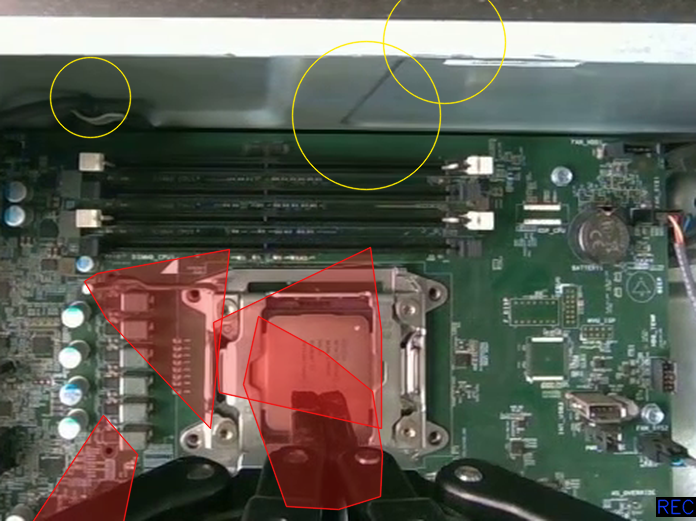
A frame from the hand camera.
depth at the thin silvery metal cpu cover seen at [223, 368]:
21.8 cm
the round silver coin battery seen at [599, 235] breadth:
2.3 cm
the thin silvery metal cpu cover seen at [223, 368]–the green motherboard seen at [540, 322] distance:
12.6 cm
